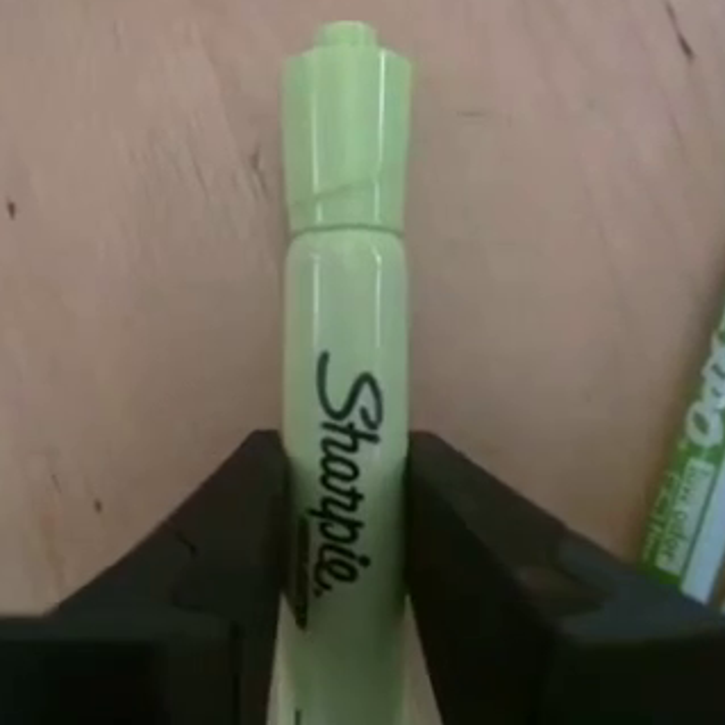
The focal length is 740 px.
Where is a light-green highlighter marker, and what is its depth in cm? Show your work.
Location: (344, 244)
Endpoints: (283, 392), (408, 393)
Size in the image = sqrt((408 - 283)^2 + (393 - 392)^2) = 125 px
True size ≈ 1.6 cm
Depth = focal length * true size / size in the image = 740 * 1.6 / 125 = 9.5 cm
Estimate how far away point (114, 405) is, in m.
0.097
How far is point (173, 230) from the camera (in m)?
0.096
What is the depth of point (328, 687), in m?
0.093
